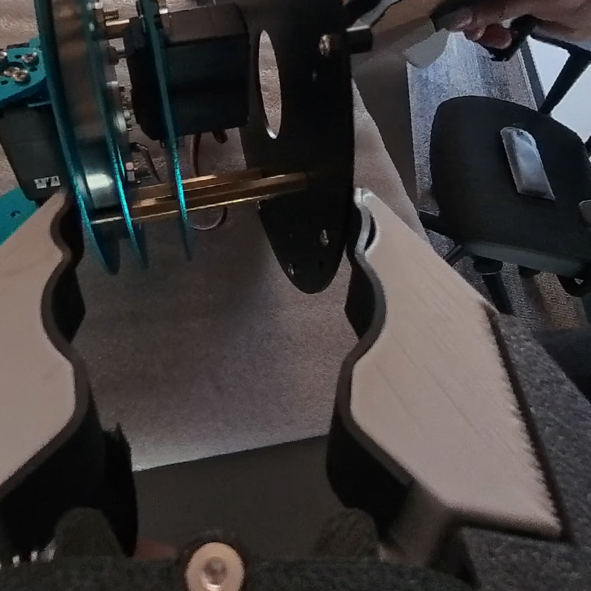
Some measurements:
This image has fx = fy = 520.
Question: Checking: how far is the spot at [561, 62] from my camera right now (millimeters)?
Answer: 2255 mm.

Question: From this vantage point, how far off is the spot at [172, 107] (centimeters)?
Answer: 16.3 cm.

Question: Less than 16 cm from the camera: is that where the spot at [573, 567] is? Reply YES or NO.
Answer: YES.

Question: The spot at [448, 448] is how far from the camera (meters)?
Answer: 0.074 m.

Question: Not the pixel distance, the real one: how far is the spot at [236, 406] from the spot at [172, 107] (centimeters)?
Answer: 11.8 cm.

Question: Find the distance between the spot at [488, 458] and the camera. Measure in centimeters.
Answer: 7.4 cm.

